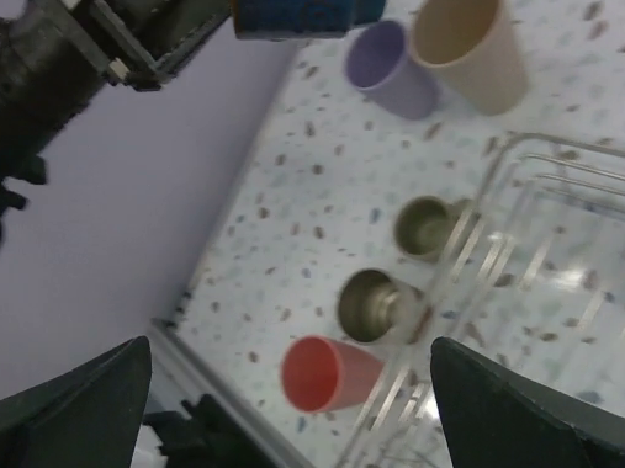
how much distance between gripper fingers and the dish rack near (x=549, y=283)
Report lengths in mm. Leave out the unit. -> 389
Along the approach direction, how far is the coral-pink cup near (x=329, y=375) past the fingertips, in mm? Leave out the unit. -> 187
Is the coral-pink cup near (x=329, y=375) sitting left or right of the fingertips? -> right
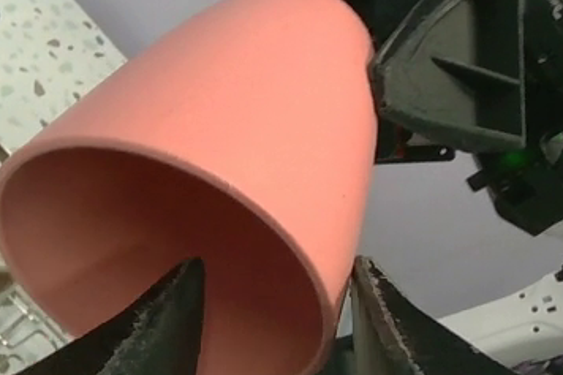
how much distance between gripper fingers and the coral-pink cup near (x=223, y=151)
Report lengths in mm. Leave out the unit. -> 47
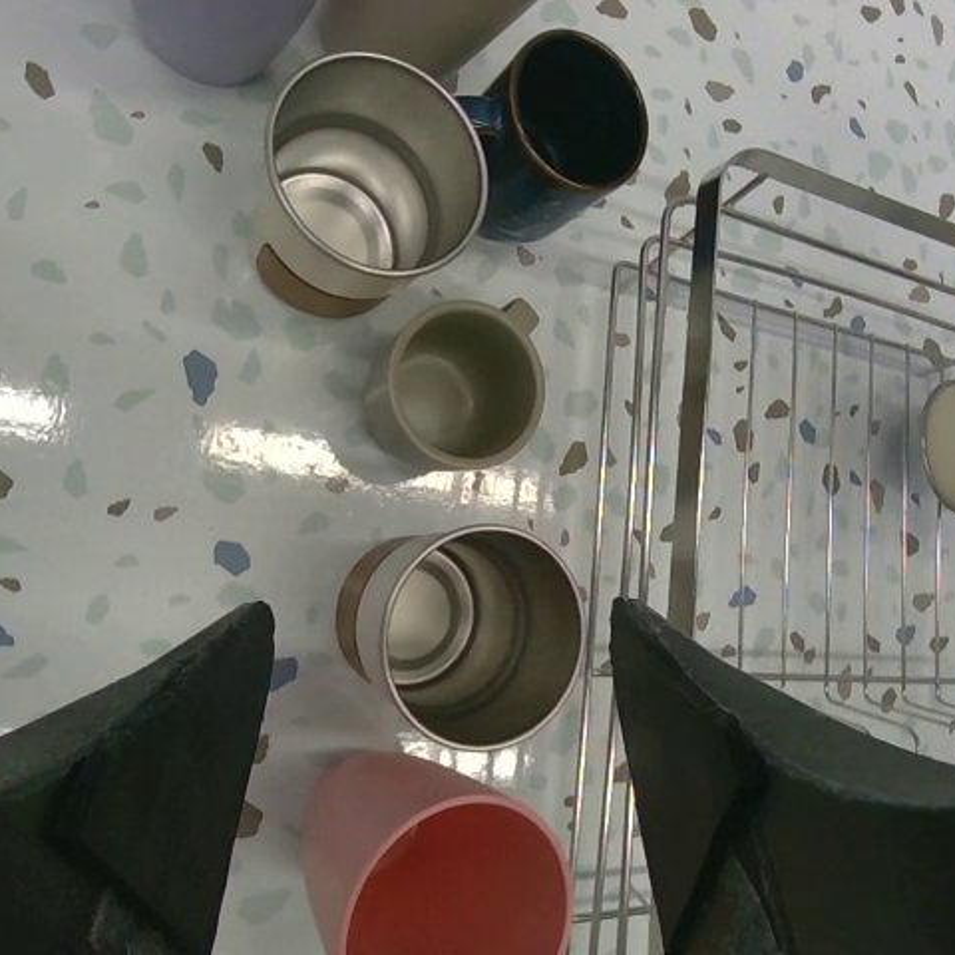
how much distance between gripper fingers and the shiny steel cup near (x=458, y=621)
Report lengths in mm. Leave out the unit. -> 201
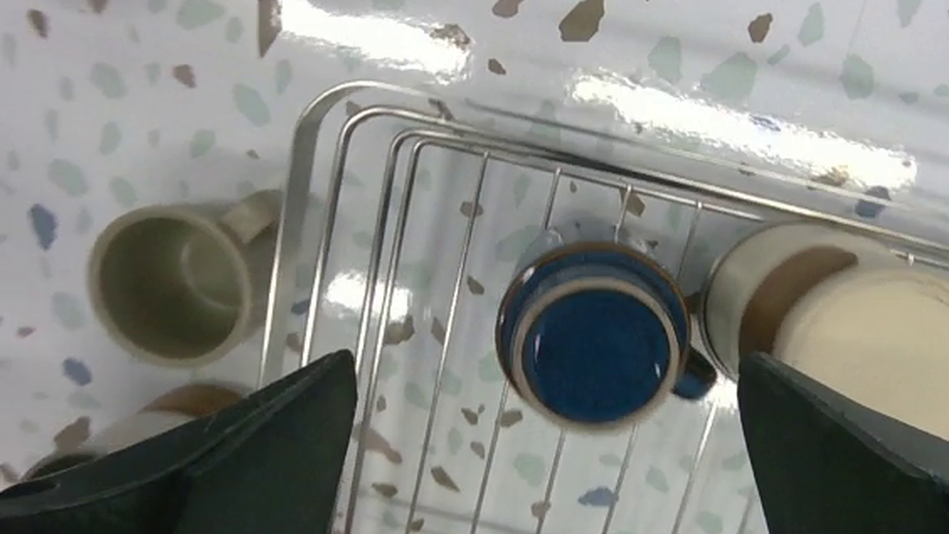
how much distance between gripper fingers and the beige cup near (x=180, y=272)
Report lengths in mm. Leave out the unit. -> 227
